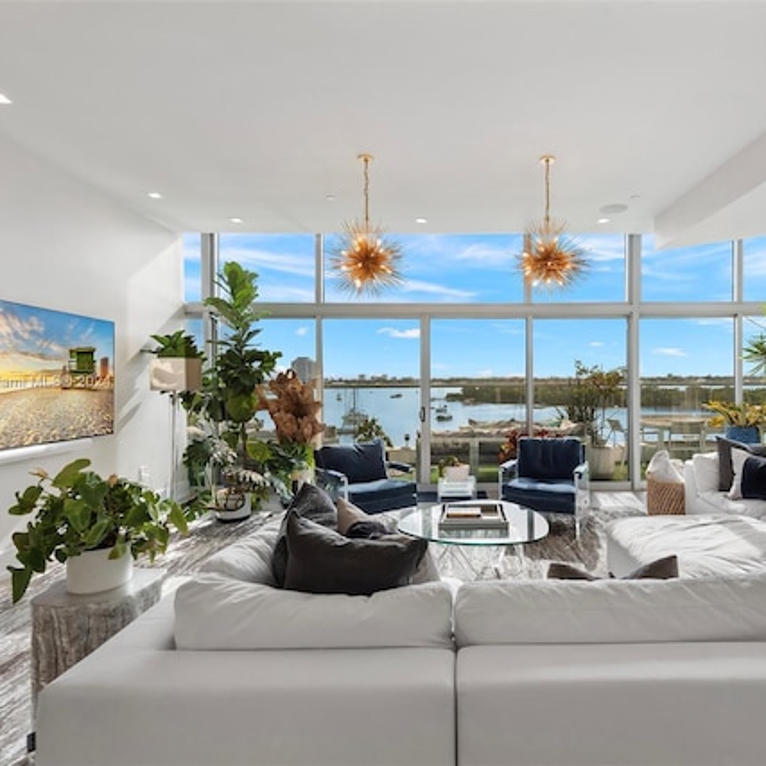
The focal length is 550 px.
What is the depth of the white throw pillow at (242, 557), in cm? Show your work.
Opposite edges: (197, 572), (272, 572)
Real size ≈ 26.7 cm
Size in the image = 272 - 197 = 75 px
Depth = focal length · real size / size in the image = 550 · 26.7 / 75 = 195.8 cm
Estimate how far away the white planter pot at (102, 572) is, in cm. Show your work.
Opposite edges: (65, 576), (133, 566)
Real size ≈ 23.1 cm
Size in the image = √((133 - 65)² + (576 - 566)²) = 69 px
Depth = focal length · real size / size in the image = 550 · 23.1 / 69 = 184.1 cm
